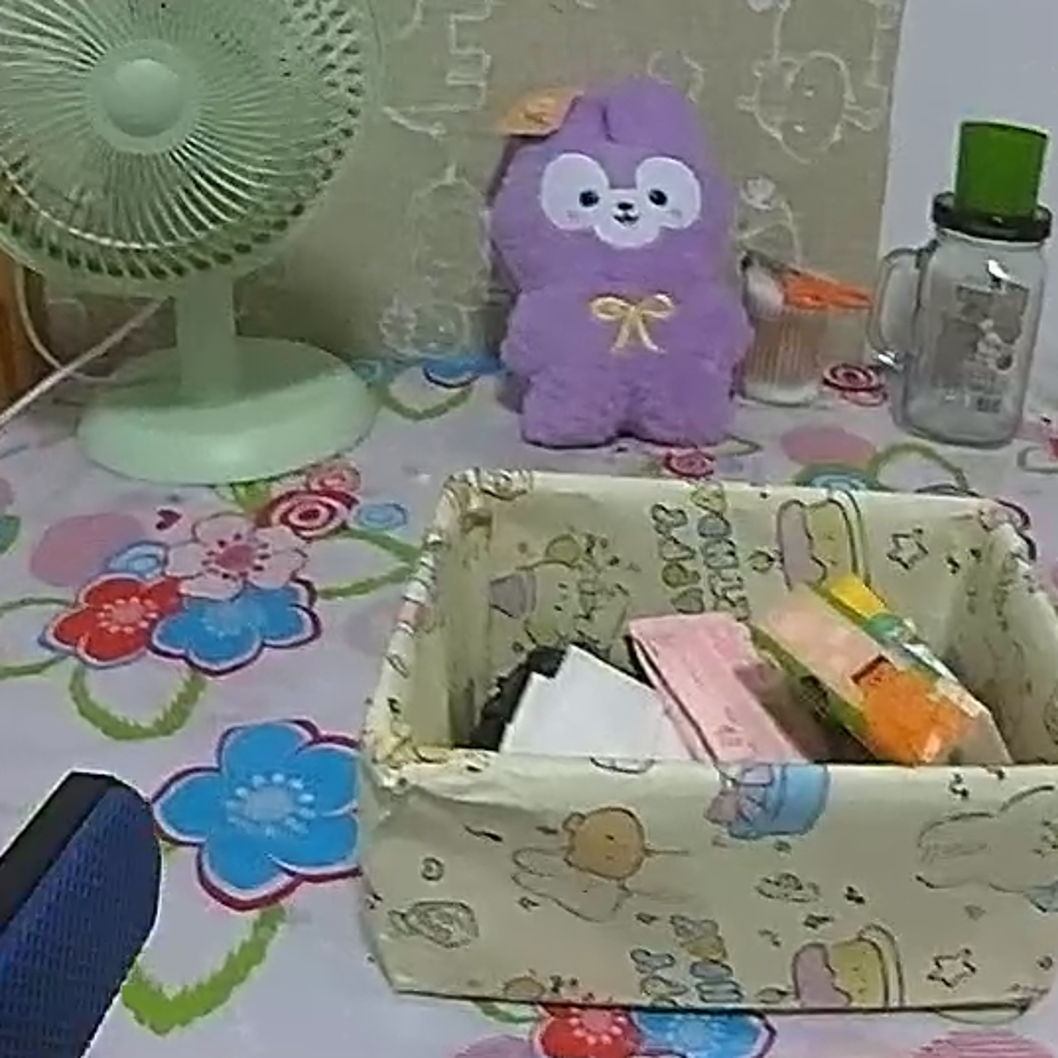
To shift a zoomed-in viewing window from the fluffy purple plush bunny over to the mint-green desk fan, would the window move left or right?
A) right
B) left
B

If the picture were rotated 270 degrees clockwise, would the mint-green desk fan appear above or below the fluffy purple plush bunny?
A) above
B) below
B

